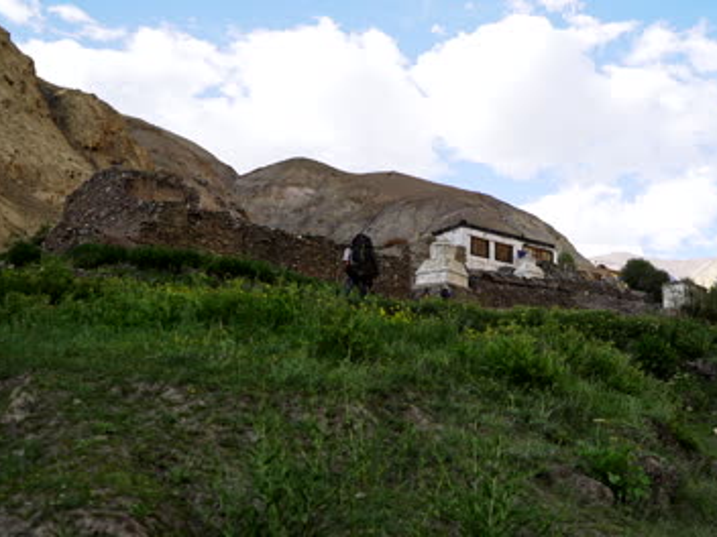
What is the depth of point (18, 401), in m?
4.172
